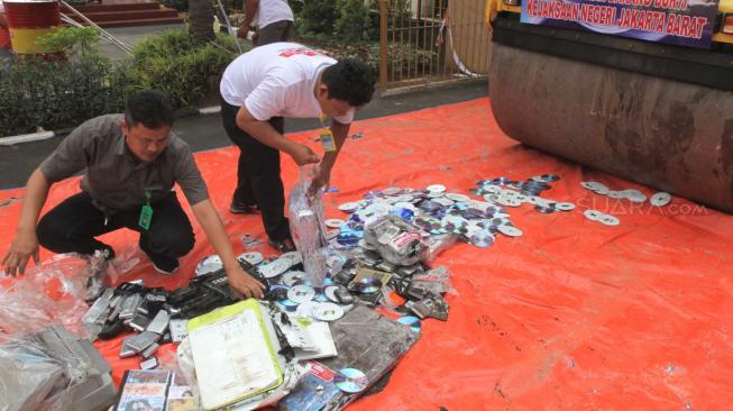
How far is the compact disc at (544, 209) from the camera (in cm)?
353.6
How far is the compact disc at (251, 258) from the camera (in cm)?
294.7
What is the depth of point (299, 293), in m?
2.607
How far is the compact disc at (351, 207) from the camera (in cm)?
356.0
